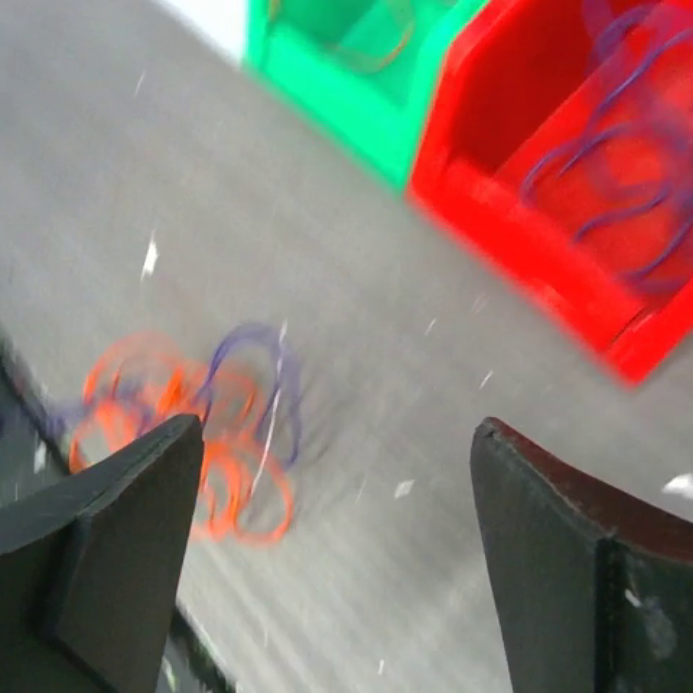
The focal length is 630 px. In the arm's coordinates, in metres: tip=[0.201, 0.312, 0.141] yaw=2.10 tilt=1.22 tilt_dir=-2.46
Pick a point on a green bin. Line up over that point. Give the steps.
Green bin: at (384, 49)
Going straight down, the gripper lands at: (445, 484)
Error right in the image ≈ -0.017 m
Error up in the image ≈ 0.216 m
Image right, in the arm's axes = (cos(yaw), sin(yaw)) = (cos(2.10), sin(2.10)) = (-0.505, 0.863)
Image up, in the arm's axes = (-sin(yaw), cos(yaw)) = (-0.863, -0.505)
Move = error right × image right + error up × image up = -0.017 × (-0.505, 0.863) + 0.216 × (-0.863, -0.505) = (-0.178, -0.124) m
New position = tip + move = (0.201, 0.312) + (-0.178, -0.124) = (0.023, 0.188) m
Length of the move = √((-0.178)² + (-0.124)²) = 0.217 m
Lined up to begin with (within 0.02 m)? 0.217 ≥ 0.02, so no
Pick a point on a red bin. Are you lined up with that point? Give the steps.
Red bin: at (516, 94)
Going straight down, the gripper lands at: (445, 484)
Error right in the image ≈ 0.046 m
Error up in the image ≈ 0.146 m
Image right, in the arm's axes = (cos(yaw), sin(yaw)) = (cos(2.10), sin(2.10)) = (-0.505, 0.863)
Image up, in the arm's axes = (-sin(yaw), cos(yaw)) = (-0.863, -0.505)
Move = error right × image right + error up × image up = 0.046 × (-0.505, 0.863) + 0.146 × (-0.863, -0.505) = (-0.149, -0.034) m
New position = tip + move = (0.201, 0.312) + (-0.149, -0.034) = (0.052, 0.278) m
Length of the move = √((-0.149)² + (-0.034)²) = 0.153 m
Lined up (within 0.02 m)? 0.153 ≥ 0.02, so no
